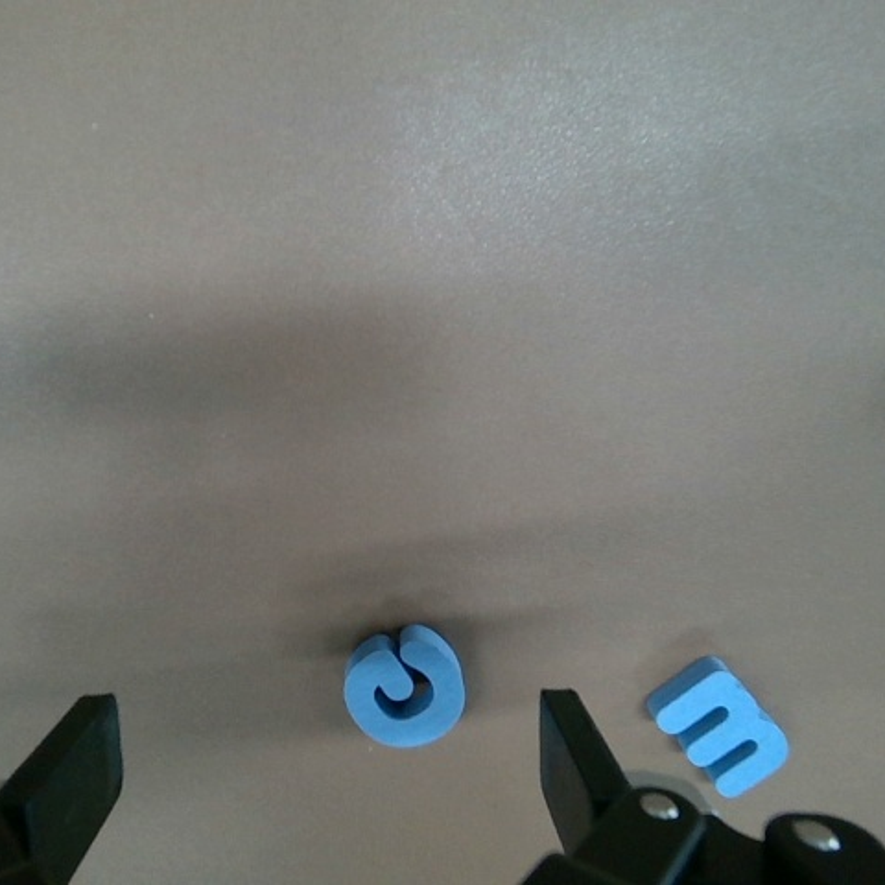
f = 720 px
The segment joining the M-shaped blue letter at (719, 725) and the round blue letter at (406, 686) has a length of 9 cm.
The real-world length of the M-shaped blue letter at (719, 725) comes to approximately 4 cm.
